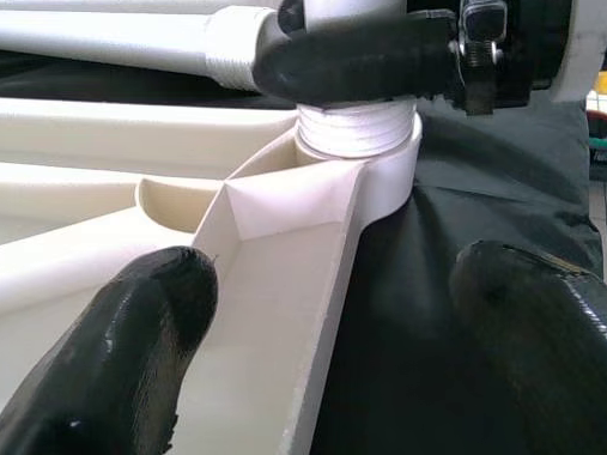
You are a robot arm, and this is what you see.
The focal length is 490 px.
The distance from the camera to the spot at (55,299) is 7 inches.
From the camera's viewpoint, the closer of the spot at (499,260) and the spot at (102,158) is the spot at (499,260).
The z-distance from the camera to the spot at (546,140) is 10 inches.
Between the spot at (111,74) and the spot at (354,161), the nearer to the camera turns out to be the spot at (354,161).
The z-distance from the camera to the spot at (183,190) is 8 inches.
